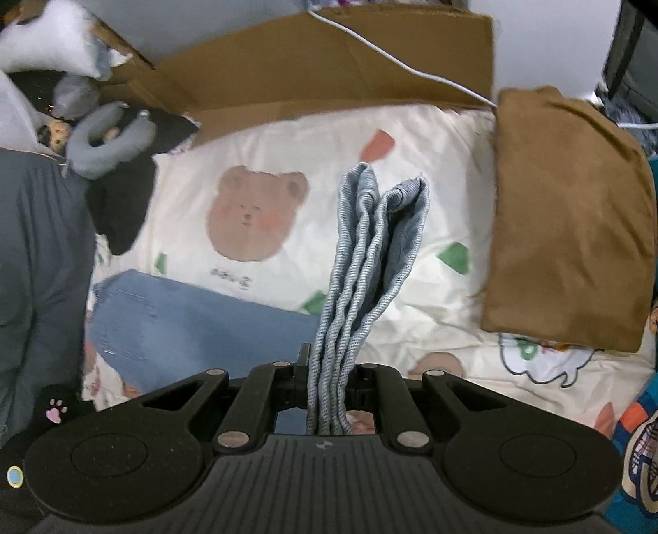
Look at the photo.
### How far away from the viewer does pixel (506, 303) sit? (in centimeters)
Maybe 32.7 cm.

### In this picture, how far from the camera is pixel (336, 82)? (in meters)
Looks like 0.517 m.

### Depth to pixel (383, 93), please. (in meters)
0.505 m or so.

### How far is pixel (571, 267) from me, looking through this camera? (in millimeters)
That's 285 mm.

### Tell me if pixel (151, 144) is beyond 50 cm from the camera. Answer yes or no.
Yes.

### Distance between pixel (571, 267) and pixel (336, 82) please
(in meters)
Straight line: 0.520 m.

